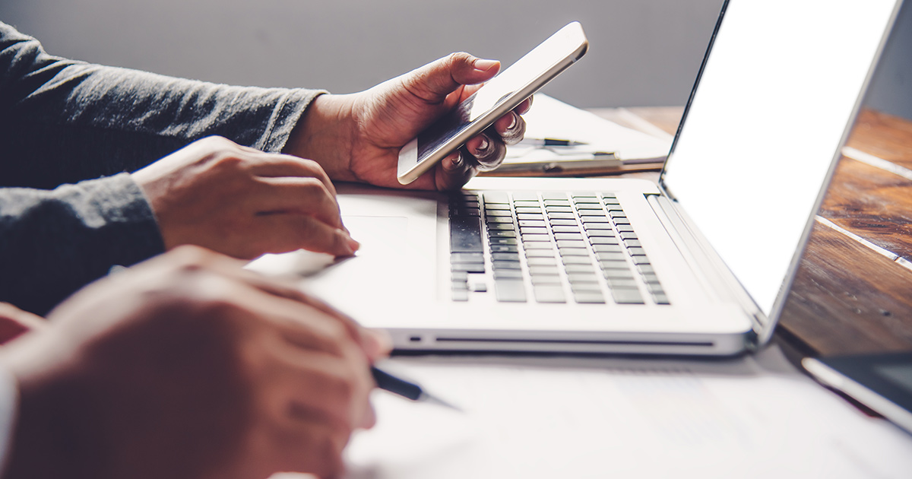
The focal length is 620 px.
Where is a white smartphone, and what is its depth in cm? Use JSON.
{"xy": [492, 100], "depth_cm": 36.8}
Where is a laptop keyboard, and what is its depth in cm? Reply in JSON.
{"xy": [548, 250], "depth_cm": 30.3}
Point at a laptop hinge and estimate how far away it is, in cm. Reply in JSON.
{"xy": [707, 263], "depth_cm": 29.8}
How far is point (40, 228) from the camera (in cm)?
24.4
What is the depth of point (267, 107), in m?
0.418
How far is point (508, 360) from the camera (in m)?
0.241
